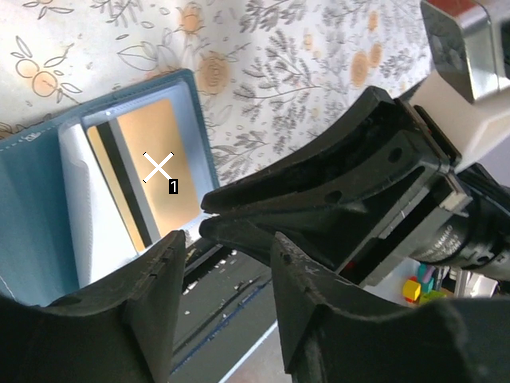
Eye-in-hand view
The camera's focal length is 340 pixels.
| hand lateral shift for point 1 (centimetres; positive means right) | -4.4 |
